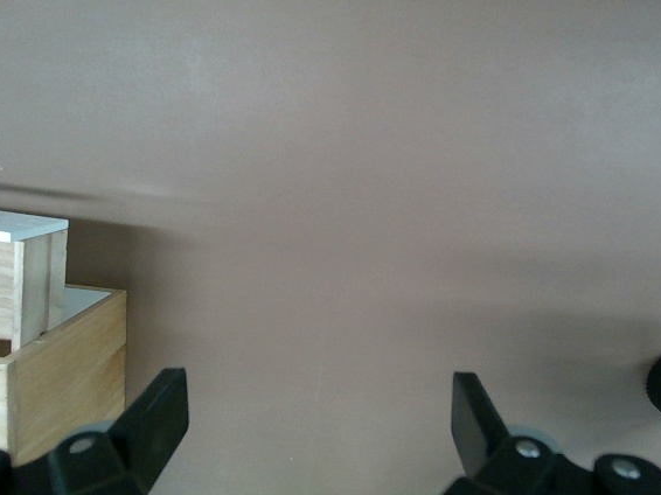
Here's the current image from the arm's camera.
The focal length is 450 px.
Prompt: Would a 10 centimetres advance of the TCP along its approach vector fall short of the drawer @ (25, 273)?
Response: yes

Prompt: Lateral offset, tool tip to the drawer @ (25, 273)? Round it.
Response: 0.29 metres left

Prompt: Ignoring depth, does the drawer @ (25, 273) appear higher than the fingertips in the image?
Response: yes

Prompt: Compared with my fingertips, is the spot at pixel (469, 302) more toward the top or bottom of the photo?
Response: top

